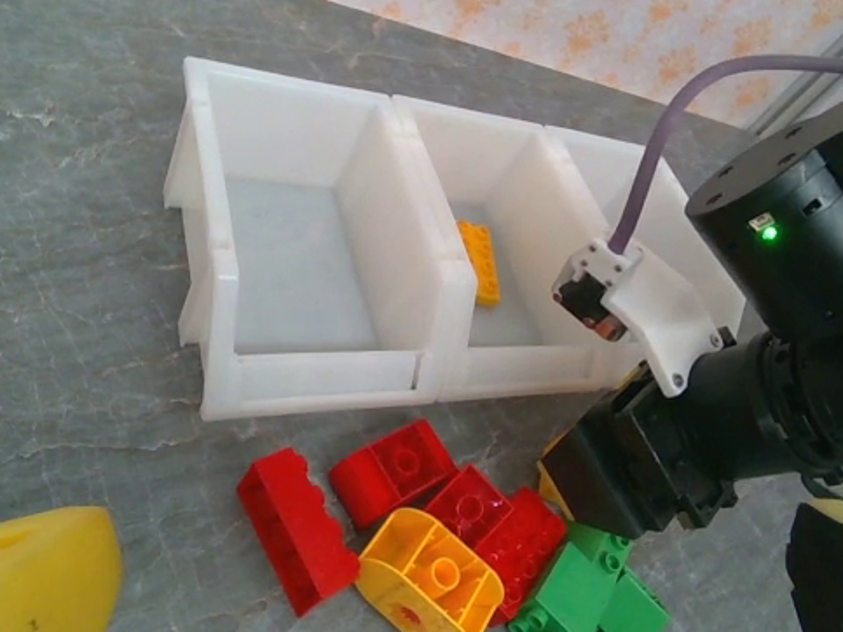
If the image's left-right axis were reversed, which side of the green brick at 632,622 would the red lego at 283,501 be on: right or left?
right

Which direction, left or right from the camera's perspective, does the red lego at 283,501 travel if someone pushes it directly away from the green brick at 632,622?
left

